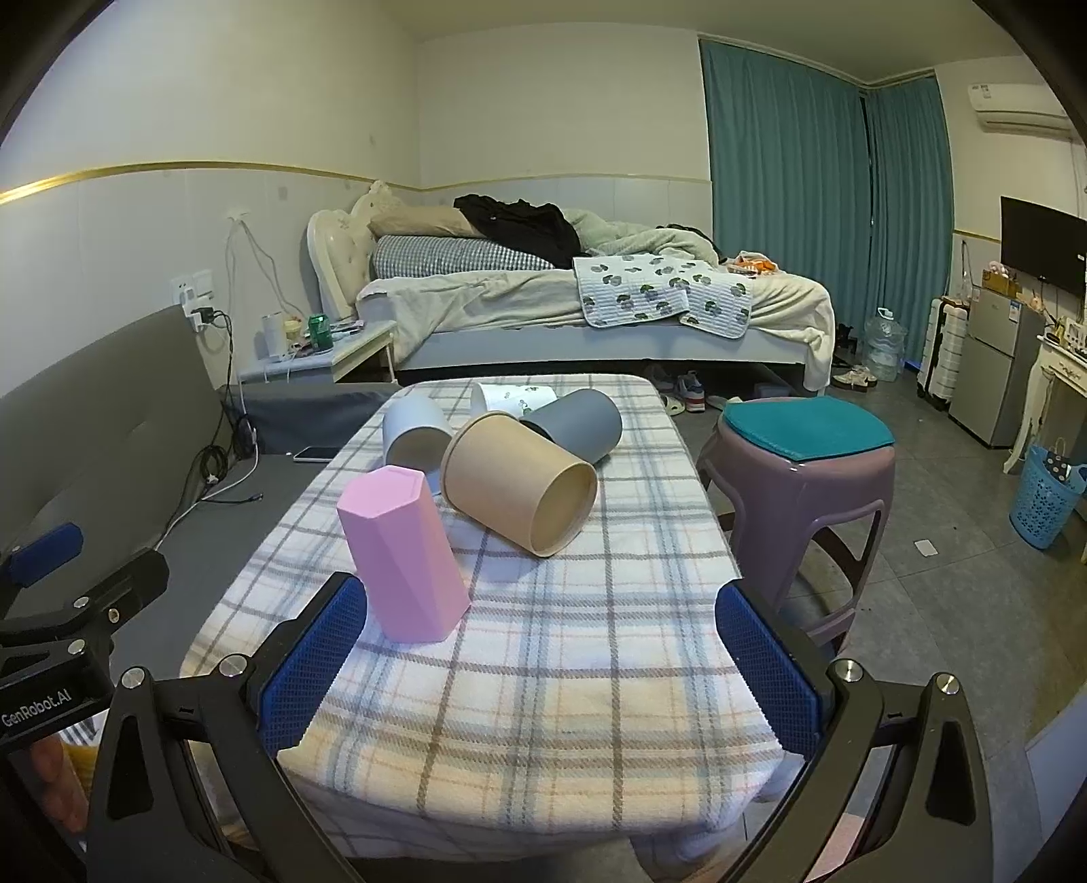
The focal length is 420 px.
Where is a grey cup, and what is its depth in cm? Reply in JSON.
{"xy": [578, 424], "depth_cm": 36.0}
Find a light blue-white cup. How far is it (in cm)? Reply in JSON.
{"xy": [414, 436], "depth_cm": 37.0}
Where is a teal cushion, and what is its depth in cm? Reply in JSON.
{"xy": [806, 449], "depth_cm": 49.2}
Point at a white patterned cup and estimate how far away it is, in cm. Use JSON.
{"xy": [510, 397], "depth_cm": 42.4}
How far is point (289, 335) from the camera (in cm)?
119.7
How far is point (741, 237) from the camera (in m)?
2.560
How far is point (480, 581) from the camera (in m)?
0.281
